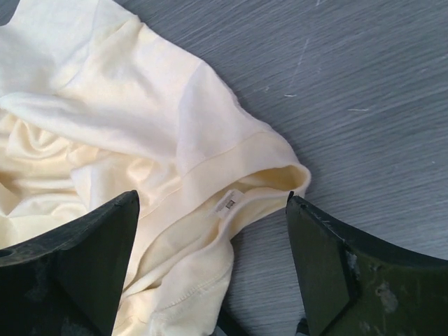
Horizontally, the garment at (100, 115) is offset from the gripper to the left.
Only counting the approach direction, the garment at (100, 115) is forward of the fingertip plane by 0.123 metres.
